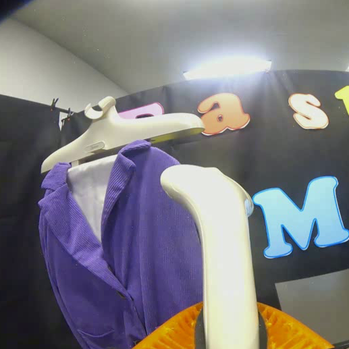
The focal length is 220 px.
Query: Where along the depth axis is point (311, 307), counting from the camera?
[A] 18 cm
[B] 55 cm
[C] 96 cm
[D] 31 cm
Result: D
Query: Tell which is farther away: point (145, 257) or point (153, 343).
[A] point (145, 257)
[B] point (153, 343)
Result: A
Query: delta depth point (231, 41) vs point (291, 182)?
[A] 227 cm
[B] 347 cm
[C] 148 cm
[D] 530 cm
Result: C
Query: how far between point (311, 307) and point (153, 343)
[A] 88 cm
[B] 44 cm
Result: B
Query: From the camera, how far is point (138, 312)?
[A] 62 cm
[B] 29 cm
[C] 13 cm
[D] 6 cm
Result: B
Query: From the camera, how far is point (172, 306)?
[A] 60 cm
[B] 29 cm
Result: B
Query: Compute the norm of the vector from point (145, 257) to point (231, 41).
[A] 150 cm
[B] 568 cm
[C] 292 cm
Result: C
